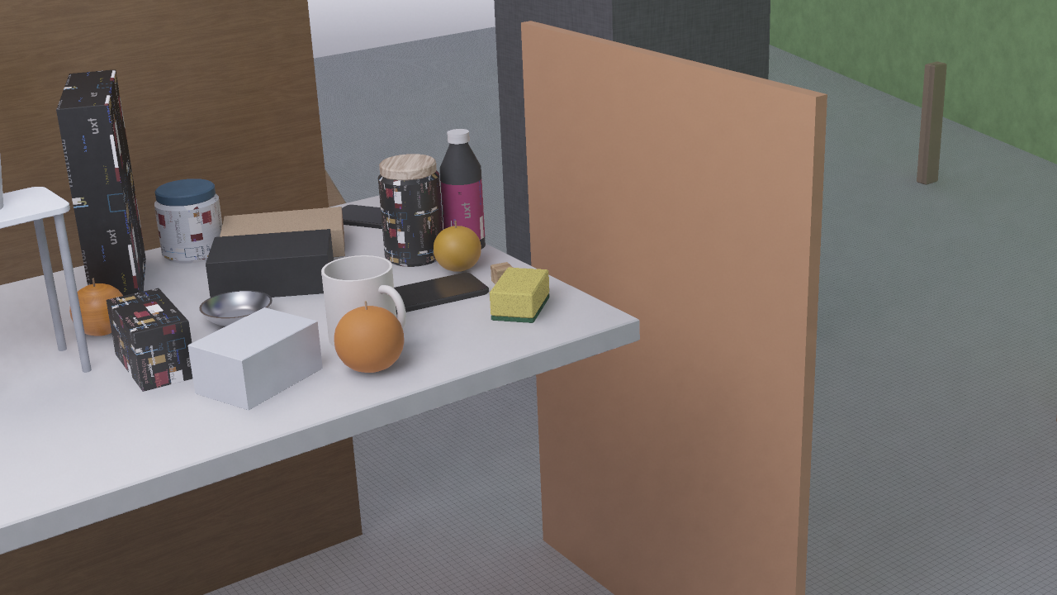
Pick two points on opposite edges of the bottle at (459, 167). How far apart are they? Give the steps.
Real size ≈ 13.4 cm
Edges: (457, 129), (463, 225)
Apparent size = √((463 − 457)² + (225 − 129)²) = 96 px
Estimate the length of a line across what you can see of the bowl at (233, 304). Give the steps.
Real size ≈ 7.7 cm
Edges: (206, 317), (262, 292)
Apparent size = √((262 − 206)² + (317 − 292)²) = 61 px
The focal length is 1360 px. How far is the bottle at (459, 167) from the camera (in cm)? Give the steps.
Distance = focal length × real size ÷ apparent size = 1360 × 13.4 ÷ 96 = 189.8 cm
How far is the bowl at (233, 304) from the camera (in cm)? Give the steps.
Distance = focal length × real size ÷ apparent size = 1360 × 7.7 ÷ 61 = 171.7 cm
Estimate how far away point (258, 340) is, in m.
1.51
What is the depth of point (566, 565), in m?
2.53
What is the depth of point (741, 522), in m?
2.07
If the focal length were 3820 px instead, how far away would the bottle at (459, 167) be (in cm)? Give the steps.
Distance = focal length × real size ÷ apparent size = 3820 × 13.4 ÷ 96 = 533.2 cm
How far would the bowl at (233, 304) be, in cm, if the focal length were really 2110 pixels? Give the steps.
Distance = focal length × real size ÷ apparent size = 2110 × 7.7 ÷ 61 = 266.3 cm
